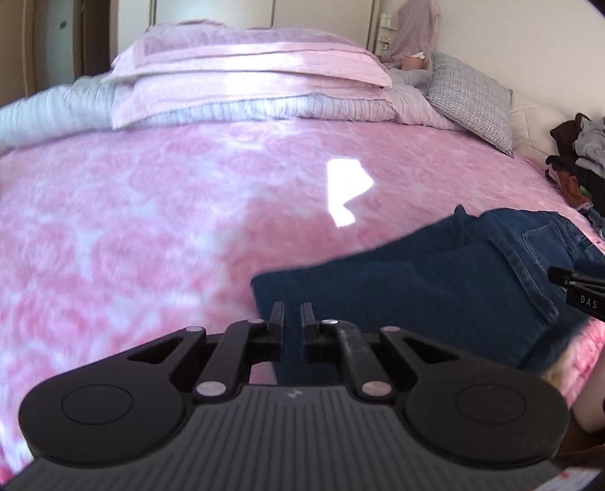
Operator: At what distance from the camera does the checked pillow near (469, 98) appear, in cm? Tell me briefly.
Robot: The estimated depth of the checked pillow near (469, 98) from the camera is 81.1 cm.
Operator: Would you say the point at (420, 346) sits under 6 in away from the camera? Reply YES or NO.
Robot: YES.
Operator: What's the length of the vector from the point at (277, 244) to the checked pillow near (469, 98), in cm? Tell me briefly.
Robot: Going straight from the point at (277, 244) to the checked pillow near (469, 98) covers 99.7 cm.
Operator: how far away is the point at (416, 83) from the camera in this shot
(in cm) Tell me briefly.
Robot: The z-distance from the camera to the point at (416, 83) is 104.0 cm.
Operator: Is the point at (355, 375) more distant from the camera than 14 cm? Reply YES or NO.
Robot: NO.
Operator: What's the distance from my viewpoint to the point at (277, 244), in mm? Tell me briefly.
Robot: Measured from the camera, the point at (277, 244) is 307 mm away.
